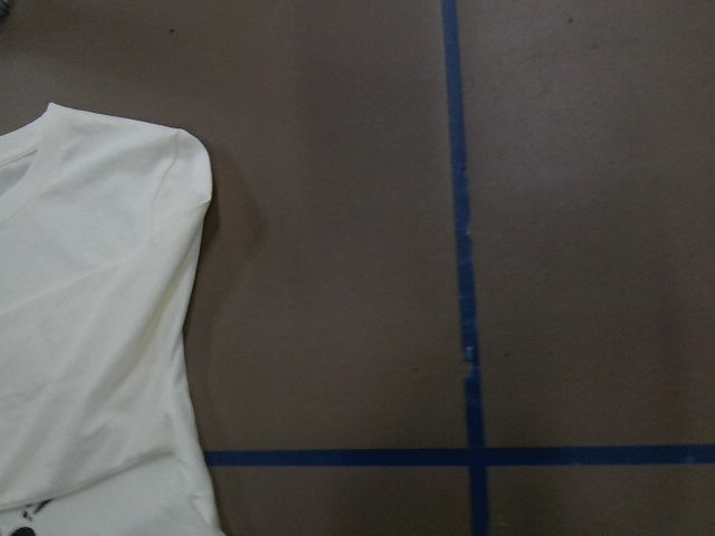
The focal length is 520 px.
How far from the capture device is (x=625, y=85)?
1.036 feet

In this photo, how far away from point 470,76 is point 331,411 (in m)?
0.236

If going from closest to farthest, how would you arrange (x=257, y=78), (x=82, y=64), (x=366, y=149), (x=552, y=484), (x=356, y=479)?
(x=552, y=484)
(x=356, y=479)
(x=366, y=149)
(x=257, y=78)
(x=82, y=64)

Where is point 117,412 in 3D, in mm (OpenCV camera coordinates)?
(-166, 101, 355)

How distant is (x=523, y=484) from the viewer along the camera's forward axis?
292 mm

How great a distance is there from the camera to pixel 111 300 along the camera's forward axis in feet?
1.239

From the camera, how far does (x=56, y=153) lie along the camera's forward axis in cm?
41.4

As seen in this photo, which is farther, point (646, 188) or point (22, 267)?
point (22, 267)

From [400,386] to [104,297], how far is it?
0.228 meters

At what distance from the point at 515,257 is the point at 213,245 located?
205mm

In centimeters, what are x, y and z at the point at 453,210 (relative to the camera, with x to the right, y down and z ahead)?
(6.0, -3.6, 32.8)

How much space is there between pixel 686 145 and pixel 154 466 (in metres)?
0.388

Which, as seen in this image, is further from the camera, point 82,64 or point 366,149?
point 82,64

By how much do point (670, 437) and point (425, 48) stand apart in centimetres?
28.1

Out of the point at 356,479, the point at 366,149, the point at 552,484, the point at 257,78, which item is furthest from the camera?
the point at 257,78

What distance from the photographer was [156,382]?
1.167 ft

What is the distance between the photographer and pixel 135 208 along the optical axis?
0.388m

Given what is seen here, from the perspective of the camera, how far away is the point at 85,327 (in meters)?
0.378

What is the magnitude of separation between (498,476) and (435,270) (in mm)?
125

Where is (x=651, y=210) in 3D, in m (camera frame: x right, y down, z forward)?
(0.170, -0.033, 0.300)

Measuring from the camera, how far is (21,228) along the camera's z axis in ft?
1.343

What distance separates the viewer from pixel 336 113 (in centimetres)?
36.1

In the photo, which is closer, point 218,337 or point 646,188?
point 646,188
